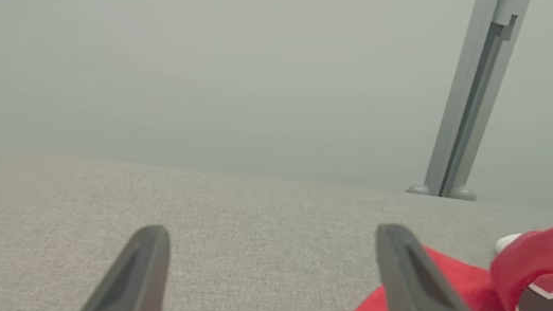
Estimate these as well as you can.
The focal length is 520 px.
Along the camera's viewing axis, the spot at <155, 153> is 777 millimetres out.
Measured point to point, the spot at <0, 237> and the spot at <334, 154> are 524 millimetres apart.
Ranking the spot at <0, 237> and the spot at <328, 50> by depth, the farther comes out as the spot at <328, 50>.
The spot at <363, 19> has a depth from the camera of 705 millimetres.
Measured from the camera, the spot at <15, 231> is 345 millimetres away.
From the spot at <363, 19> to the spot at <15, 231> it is 517 millimetres.
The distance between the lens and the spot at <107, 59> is 720 millimetres.
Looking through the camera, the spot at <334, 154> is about 786 millimetres away.
